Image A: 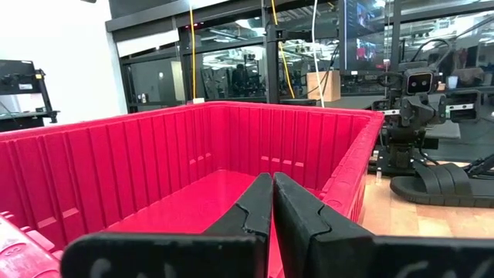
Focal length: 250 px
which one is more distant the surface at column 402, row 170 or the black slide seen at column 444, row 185 The surface at column 402, row 170.
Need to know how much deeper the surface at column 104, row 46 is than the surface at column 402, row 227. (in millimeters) 3864 mm.
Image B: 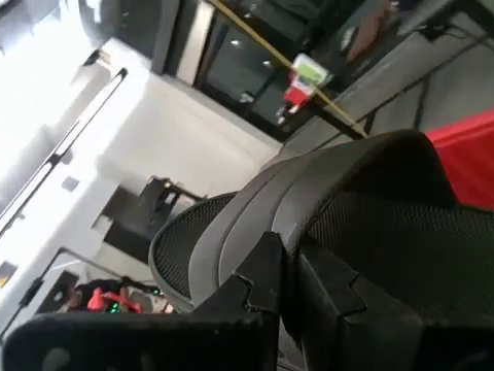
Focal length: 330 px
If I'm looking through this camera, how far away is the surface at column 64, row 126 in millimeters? 3748 mm.
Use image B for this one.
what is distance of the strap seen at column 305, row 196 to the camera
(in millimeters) 110 mm.
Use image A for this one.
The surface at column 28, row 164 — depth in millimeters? 360 mm.
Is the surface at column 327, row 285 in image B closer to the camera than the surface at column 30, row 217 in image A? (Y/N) Y.
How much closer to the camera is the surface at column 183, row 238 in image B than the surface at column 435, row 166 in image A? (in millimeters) 379 mm.
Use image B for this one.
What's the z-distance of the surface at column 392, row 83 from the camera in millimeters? 2901 mm.
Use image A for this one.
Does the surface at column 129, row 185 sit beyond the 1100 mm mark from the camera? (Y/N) N.
